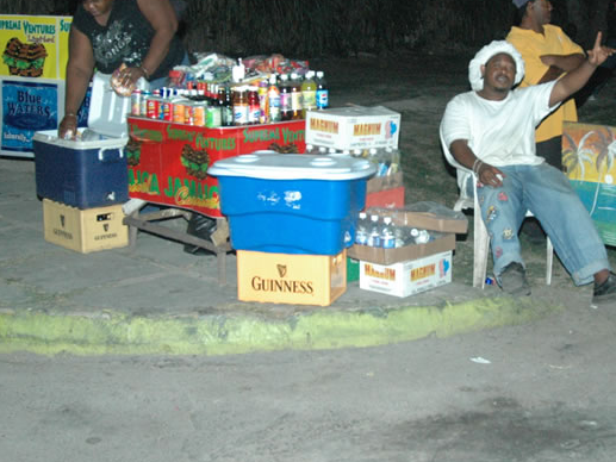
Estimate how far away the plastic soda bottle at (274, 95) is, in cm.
613.7
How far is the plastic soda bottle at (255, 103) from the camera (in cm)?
601.2
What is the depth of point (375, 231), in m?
5.63
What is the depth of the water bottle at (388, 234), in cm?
559.8
